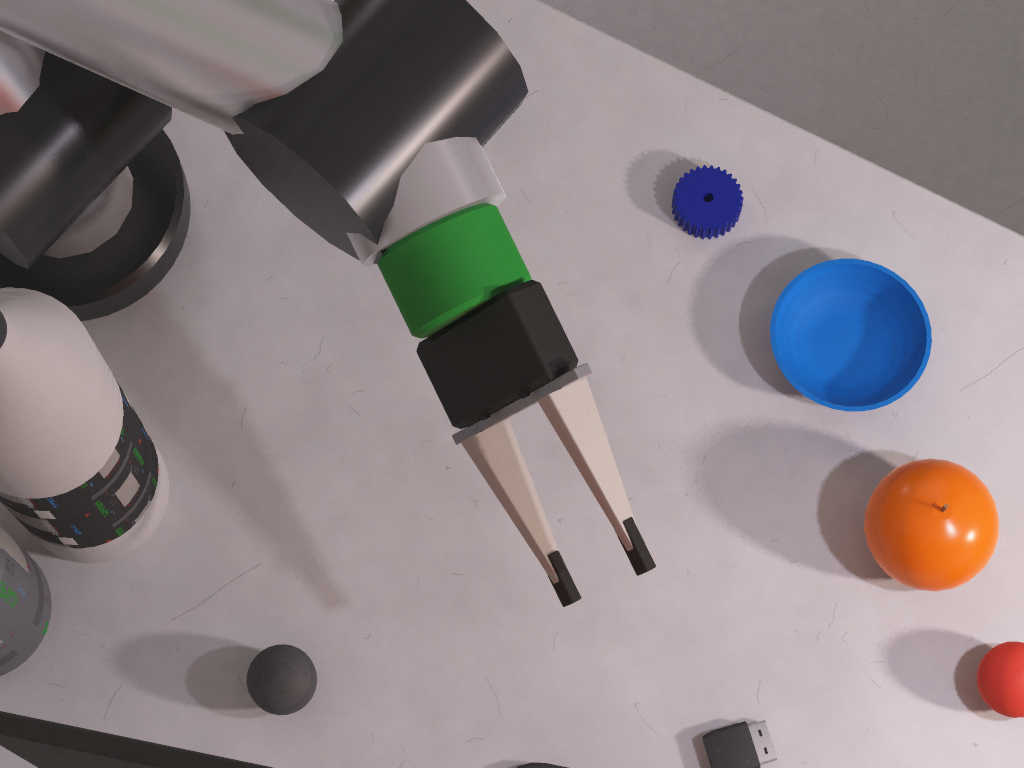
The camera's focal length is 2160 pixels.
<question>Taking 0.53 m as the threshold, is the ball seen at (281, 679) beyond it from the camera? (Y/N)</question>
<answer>Y</answer>
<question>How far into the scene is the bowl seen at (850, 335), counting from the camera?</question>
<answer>1.30 m</answer>
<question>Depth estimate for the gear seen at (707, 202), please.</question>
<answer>1.31 m</answer>
